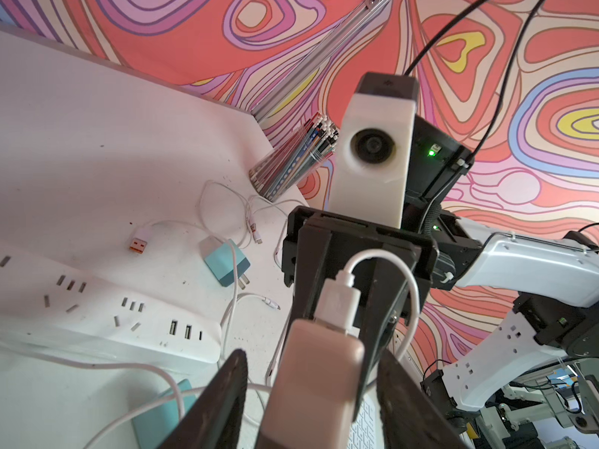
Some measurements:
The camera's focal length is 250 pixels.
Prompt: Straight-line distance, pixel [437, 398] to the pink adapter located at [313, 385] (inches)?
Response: That's roughly 20.5 in.

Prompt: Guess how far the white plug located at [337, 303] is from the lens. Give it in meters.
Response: I'd estimate 0.097 m.

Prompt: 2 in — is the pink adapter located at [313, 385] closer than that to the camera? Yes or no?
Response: No

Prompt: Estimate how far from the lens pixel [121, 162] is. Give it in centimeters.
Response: Close to 29.3 cm.

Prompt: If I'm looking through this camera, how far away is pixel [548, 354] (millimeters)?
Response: 337 mm.

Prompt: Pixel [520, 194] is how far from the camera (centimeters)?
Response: Roughly 60.8 cm.

